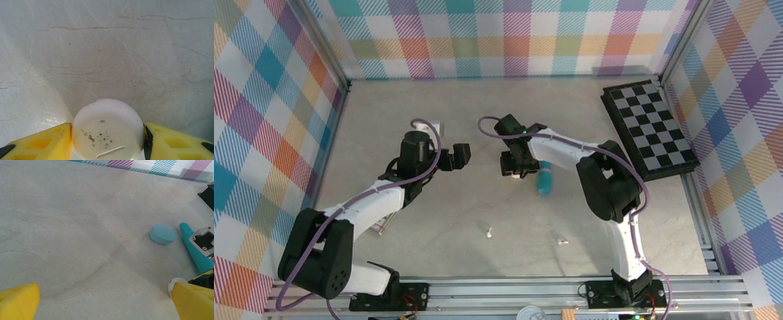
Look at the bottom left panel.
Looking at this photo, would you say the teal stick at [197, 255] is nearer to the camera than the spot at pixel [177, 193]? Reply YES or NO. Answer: YES
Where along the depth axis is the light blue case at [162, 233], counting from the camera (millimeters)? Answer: 292 mm
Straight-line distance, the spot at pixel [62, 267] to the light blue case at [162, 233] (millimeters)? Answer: 221 mm
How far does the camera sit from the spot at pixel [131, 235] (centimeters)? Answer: 29.3 cm
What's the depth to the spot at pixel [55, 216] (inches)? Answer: 10.2 in
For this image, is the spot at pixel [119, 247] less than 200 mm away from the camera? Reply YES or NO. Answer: NO
